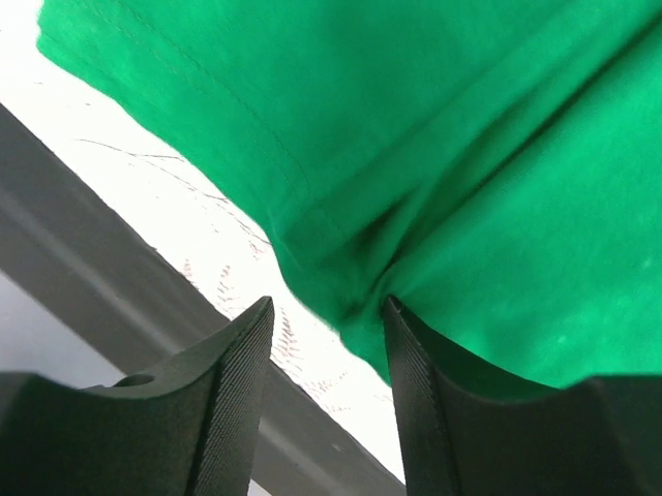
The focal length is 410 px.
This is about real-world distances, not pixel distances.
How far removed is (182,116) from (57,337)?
217 mm

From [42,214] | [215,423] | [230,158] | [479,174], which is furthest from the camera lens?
[42,214]

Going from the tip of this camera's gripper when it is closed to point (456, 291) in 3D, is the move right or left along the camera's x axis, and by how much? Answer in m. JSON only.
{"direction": "right", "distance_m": 0.044}

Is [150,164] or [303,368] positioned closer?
[150,164]

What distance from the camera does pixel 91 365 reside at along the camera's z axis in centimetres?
27.9

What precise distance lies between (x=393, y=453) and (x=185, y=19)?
0.704 ft

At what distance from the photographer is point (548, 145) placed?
4.08 inches

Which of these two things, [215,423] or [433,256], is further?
[433,256]

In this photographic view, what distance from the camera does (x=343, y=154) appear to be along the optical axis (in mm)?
126

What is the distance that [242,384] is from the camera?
0.318ft

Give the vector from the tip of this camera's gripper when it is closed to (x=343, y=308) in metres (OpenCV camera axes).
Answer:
(0.006, 0.002, 0.005)

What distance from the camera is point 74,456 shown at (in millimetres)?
41

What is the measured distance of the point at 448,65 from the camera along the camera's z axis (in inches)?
4.07

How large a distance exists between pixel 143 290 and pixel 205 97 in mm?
118

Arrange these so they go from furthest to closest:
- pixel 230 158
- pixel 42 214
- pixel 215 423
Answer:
pixel 42 214
pixel 230 158
pixel 215 423

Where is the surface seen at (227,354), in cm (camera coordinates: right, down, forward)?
(-2.3, 2.3, 9.0)

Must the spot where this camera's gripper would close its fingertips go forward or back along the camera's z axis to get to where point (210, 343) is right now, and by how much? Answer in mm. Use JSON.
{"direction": "back", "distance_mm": 51}

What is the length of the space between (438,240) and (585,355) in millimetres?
71

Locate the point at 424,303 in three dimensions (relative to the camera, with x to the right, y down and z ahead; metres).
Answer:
(0.033, 0.018, 0.143)

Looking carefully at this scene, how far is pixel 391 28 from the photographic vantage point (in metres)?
0.101

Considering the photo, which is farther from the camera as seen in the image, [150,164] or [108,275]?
[108,275]

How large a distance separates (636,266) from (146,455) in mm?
135

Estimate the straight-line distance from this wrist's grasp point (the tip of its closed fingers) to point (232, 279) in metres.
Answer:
0.052

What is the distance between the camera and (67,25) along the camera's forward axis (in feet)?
0.416

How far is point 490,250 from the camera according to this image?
12.6 cm

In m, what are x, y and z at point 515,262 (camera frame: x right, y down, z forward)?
(0.058, 0.003, 0.128)

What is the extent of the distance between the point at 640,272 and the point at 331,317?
0.336 ft
